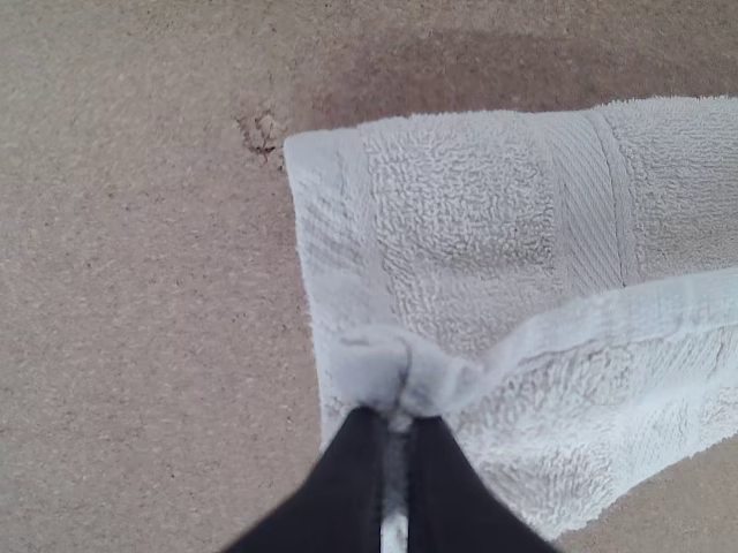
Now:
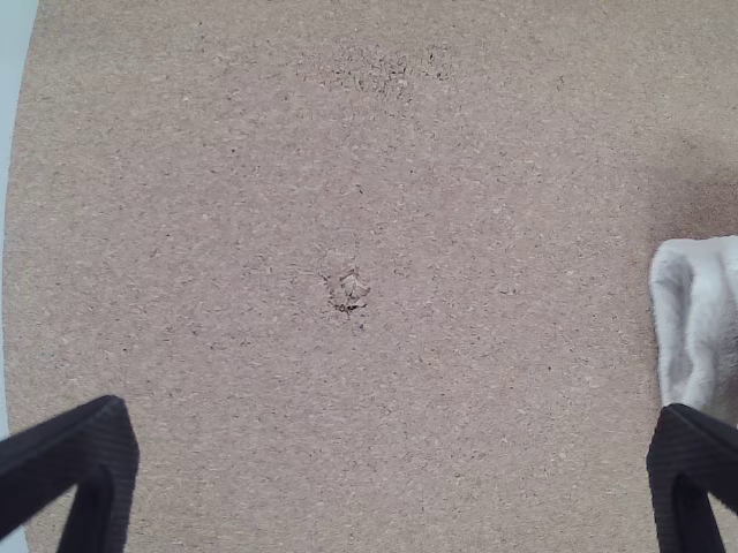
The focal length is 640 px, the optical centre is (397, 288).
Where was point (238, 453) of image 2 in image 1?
[158, 324]
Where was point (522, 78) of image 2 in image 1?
out of view
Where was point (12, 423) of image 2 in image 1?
out of view
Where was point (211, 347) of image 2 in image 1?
[126, 209]
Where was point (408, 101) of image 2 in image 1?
out of view
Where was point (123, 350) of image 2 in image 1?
[45, 226]
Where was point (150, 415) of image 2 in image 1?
[71, 291]
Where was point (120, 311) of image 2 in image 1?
[42, 186]
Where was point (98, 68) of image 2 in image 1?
out of view
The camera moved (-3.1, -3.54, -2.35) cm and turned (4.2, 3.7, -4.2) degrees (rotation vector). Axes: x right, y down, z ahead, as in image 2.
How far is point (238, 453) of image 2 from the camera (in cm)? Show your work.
Same point in image 1: (158, 324)
Lens distortion: too large to triangulate
Depth by eye ≈ 19.2 cm
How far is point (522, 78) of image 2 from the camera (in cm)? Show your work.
Same point in image 1: out of view, so can't triangulate
Depth by eye ≈ 20.6 cm
